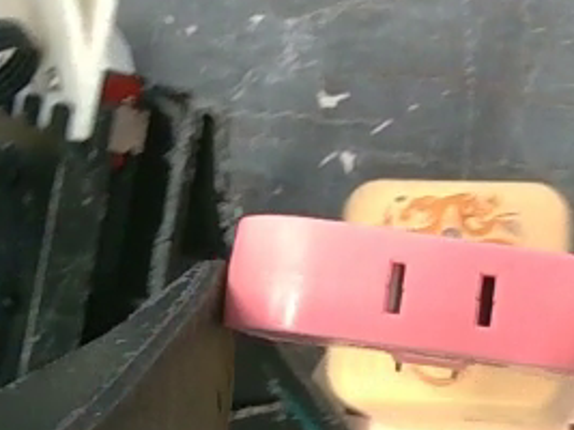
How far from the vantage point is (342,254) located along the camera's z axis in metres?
0.130

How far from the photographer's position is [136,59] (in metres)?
0.367

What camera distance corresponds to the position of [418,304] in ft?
0.417

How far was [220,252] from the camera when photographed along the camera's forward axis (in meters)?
0.218

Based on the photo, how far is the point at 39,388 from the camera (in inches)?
3.96

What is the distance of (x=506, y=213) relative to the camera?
8.61 inches

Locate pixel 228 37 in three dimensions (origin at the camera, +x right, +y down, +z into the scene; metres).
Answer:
(-0.020, -0.067, 0.359)

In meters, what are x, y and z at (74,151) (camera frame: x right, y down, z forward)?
(-0.041, -0.013, 0.194)

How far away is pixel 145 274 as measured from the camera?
21.1cm

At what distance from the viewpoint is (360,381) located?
8.91 inches

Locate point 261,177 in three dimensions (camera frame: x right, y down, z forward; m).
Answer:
(-0.008, -0.014, 0.338)

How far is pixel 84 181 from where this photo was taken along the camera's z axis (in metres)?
0.196

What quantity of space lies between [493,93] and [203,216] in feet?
0.482
